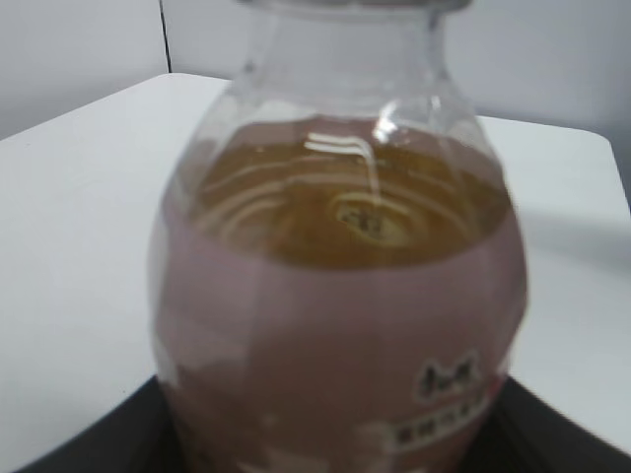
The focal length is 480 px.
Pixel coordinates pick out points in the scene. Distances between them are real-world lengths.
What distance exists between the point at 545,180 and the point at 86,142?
0.375 metres

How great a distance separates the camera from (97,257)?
0.940ft

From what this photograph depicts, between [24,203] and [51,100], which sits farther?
[51,100]

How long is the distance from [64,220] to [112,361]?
132mm

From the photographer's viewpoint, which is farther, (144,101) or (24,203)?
(144,101)

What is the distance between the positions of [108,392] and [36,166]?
9.29 inches

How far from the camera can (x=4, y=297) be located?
0.842 ft

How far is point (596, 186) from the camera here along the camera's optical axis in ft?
1.221

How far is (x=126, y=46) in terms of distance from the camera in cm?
54.5

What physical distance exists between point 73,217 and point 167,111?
0.606ft

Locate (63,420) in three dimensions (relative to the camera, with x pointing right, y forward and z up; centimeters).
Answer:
(-10.4, 20.0, -8.1)

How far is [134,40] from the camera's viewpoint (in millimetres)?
551

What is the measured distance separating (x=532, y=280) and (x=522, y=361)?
6.5 cm

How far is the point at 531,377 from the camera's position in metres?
0.221

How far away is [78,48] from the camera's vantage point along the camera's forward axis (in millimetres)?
495

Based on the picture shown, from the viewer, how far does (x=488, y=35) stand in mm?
453

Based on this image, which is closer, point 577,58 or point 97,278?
point 97,278

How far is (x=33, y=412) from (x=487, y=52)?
0.449m

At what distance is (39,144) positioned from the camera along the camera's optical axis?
1.326 feet

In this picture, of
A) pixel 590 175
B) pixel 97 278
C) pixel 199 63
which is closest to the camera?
pixel 97 278

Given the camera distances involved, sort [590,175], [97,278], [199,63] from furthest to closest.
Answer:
[199,63]
[590,175]
[97,278]

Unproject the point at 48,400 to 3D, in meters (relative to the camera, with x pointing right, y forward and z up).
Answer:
(-0.115, 0.207, -0.075)

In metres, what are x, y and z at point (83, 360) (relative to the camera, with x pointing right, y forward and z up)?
(-0.109, 0.226, -0.063)
